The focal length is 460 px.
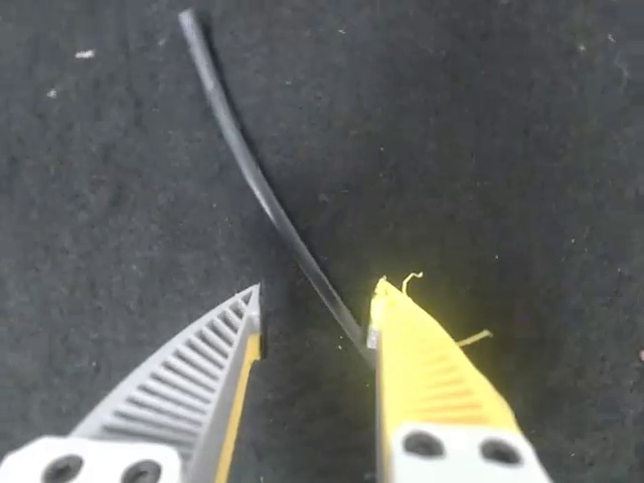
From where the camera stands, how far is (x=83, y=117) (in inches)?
4.83

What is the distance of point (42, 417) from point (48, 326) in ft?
0.092

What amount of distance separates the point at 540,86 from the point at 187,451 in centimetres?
13.6

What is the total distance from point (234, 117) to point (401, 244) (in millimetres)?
62

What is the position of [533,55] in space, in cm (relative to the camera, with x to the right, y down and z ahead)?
(6.6, -5.4, 13.7)

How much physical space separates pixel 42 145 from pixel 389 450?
0.113 metres

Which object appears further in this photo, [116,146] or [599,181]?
[599,181]

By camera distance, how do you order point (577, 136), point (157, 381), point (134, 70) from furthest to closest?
point (577, 136)
point (134, 70)
point (157, 381)

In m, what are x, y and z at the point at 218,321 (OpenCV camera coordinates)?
(-0.022, 0.020, 0.108)

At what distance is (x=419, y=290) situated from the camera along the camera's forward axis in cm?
14.4

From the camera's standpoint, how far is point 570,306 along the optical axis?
0.152 m

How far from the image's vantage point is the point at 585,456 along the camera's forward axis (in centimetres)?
16.3

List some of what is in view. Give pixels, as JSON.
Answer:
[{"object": "thin black cable", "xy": [263, 192]}]

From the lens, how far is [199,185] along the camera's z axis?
5.10 inches

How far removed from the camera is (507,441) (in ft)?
0.244

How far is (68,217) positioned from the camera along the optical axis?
0.415 feet

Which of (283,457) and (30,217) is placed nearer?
(30,217)

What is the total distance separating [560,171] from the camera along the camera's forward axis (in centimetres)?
14.4
